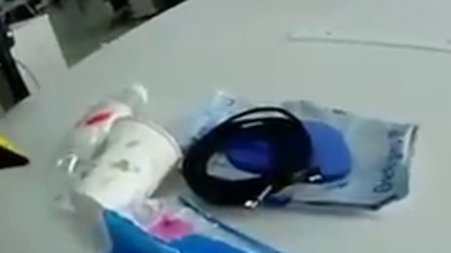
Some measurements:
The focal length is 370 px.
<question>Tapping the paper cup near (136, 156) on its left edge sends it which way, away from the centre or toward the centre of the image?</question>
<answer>toward the centre</answer>
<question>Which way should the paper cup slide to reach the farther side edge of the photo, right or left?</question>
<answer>right</answer>
